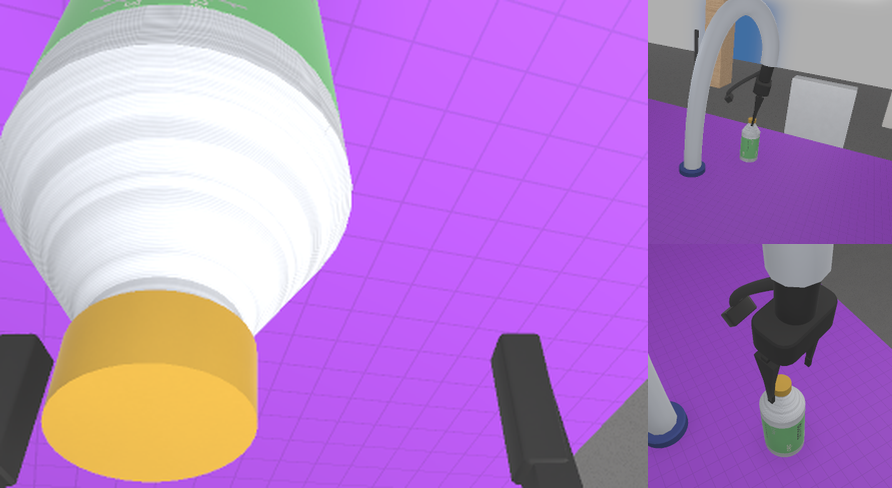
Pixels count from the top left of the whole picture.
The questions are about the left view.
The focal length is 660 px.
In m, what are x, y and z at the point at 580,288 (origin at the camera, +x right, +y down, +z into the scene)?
(0.133, 0.023, 0.340)

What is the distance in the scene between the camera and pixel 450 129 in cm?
26.6

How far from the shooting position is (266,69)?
11.6 centimetres

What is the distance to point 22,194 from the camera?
116 millimetres

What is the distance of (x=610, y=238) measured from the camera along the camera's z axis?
1.040 feet

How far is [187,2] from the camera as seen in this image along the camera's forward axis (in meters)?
0.124

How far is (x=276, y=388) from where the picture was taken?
0.375m

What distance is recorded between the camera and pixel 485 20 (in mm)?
235

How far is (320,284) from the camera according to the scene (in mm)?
322

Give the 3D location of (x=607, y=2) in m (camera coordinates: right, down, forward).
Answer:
(0.104, -0.088, 0.234)

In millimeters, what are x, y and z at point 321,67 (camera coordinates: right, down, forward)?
(0, -39, 143)

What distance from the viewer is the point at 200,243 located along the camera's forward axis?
0.104 m
